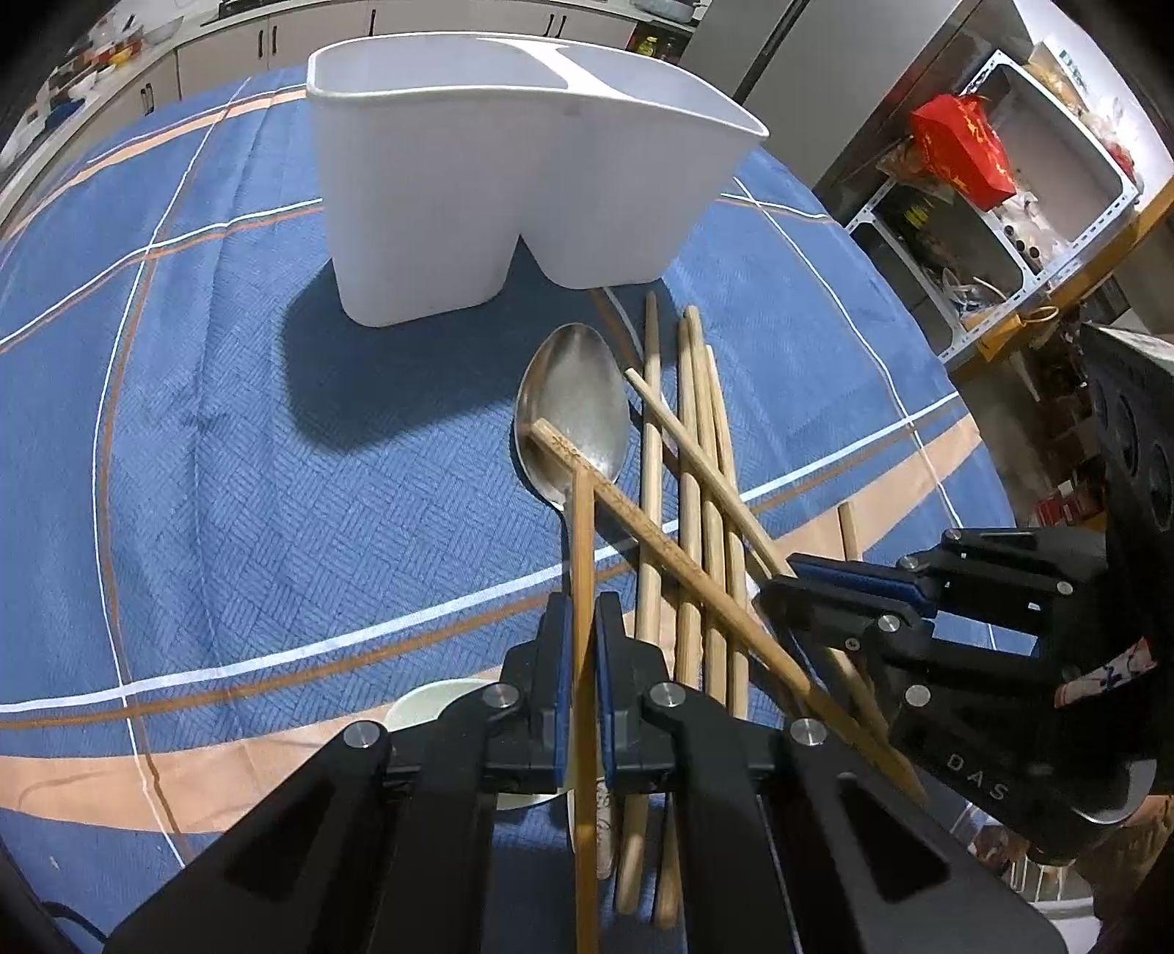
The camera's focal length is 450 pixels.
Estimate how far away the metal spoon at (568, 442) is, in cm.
14.9
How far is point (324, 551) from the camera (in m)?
0.113
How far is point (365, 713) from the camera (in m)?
0.101
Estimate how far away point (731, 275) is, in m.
0.221
